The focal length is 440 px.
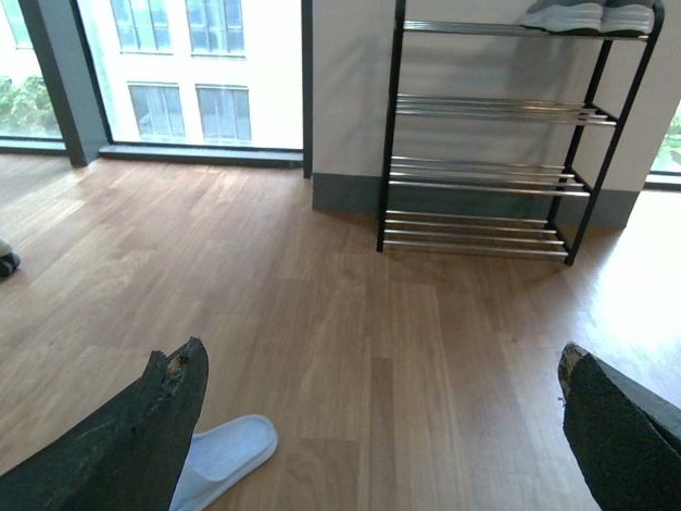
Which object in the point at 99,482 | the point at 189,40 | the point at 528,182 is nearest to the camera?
the point at 99,482

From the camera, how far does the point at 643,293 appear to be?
96.8 cm

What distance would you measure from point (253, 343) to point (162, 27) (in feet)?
4.539

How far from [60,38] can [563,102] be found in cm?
166.2

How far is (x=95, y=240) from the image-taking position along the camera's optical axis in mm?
1183

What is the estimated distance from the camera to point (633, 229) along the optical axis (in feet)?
4.059

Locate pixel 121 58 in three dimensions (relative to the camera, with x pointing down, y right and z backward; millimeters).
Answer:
(-769, -856, -1690)

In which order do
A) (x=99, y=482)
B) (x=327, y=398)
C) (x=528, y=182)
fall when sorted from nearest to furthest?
(x=99, y=482) → (x=327, y=398) → (x=528, y=182)

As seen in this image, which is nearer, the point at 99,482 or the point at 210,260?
the point at 99,482

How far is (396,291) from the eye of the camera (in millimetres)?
974

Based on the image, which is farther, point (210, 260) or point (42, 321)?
point (210, 260)

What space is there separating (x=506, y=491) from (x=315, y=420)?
292 mm

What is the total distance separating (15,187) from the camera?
1520 mm

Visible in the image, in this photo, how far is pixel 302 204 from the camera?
1.401 meters

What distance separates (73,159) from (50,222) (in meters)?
0.573

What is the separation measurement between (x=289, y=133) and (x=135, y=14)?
0.698 metres

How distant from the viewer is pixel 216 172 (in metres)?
1.666

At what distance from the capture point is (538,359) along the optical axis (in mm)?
793

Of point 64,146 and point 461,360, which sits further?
point 64,146

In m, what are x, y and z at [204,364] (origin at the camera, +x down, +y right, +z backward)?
(0.025, -0.031, -0.099)

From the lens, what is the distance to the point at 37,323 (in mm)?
872

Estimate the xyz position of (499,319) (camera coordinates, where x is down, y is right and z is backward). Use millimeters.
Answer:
(131, 328, -891)

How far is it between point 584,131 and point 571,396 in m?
1.275
